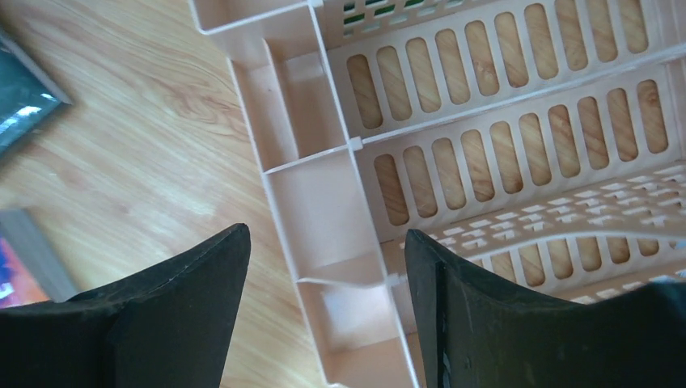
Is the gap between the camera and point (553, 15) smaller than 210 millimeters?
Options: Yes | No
No
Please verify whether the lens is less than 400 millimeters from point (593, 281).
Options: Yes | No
Yes
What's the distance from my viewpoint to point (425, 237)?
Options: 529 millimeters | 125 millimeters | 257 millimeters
125 millimeters
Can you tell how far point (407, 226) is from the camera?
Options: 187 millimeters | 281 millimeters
281 millimeters
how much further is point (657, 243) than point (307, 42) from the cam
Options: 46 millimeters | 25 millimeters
46 millimeters
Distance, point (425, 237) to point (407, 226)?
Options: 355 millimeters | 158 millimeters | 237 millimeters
158 millimeters
